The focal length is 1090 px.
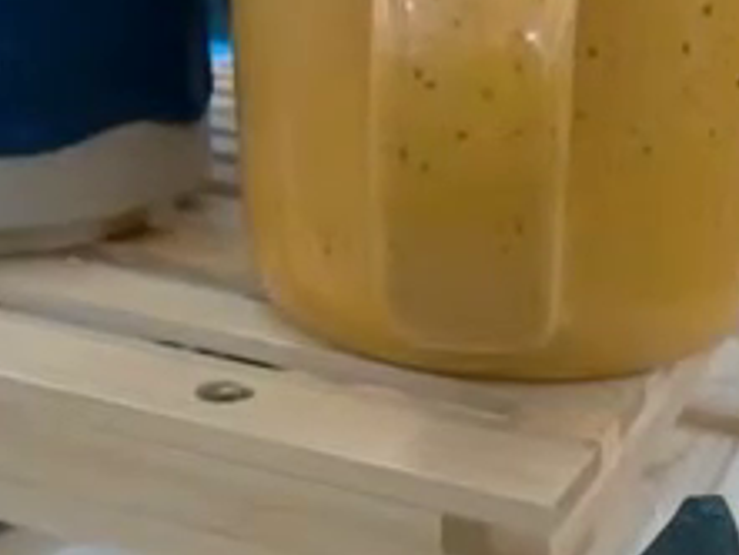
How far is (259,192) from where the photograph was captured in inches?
7.62

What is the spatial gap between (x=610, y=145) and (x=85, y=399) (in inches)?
3.39

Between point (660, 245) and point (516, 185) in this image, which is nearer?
point (516, 185)

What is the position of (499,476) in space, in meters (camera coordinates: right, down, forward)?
(0.018, 0.027, 0.147)

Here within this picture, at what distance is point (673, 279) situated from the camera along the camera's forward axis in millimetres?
172

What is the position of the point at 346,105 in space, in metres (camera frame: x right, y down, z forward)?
(-0.002, -0.025, 0.167)

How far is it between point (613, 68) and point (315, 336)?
0.071 metres

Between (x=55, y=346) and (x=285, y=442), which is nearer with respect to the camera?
(x=285, y=442)

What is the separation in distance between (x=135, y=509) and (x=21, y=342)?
1.42 inches

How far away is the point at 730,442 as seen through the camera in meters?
0.533

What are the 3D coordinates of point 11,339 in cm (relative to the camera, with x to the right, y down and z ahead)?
(-5.6, 1.1, 19.3)

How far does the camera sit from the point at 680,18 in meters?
0.155

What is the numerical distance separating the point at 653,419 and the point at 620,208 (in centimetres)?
3.7

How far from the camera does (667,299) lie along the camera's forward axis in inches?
6.82

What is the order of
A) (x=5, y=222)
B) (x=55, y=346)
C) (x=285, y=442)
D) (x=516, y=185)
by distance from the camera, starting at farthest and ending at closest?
(x=5, y=222) → (x=55, y=346) → (x=285, y=442) → (x=516, y=185)

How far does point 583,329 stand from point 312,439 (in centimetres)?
4.5

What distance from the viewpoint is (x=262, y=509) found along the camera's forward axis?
0.162m

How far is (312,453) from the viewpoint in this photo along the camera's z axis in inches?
6.14

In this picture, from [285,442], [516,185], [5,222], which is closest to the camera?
[516,185]

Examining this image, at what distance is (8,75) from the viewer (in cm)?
21.7

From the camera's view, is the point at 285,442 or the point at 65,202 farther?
the point at 65,202

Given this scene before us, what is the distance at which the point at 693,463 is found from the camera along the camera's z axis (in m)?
0.513

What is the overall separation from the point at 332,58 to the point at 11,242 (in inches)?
3.48
